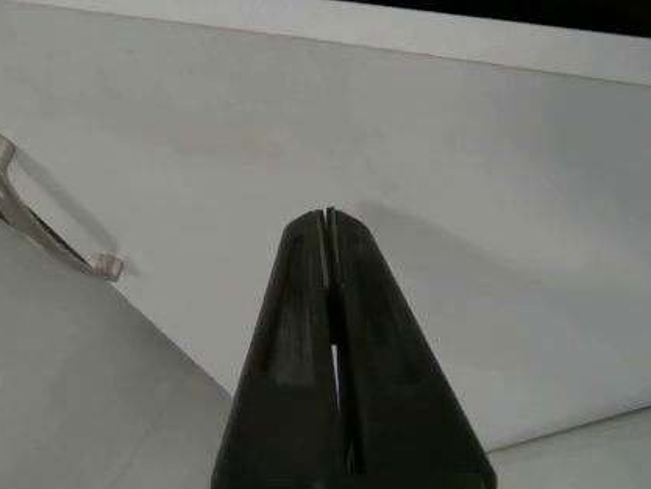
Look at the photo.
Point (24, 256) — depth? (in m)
1.067 meters
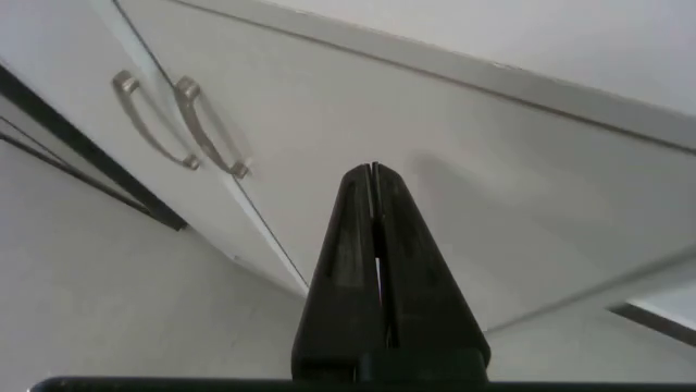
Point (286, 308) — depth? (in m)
0.955 meters
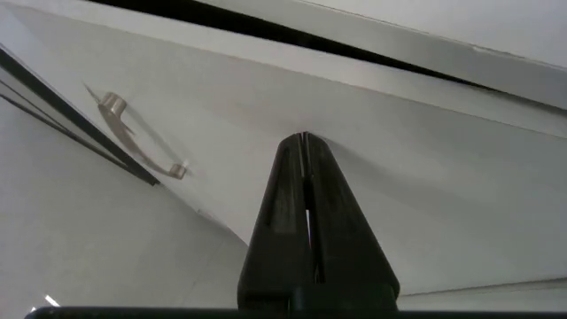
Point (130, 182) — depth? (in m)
1.086 meters
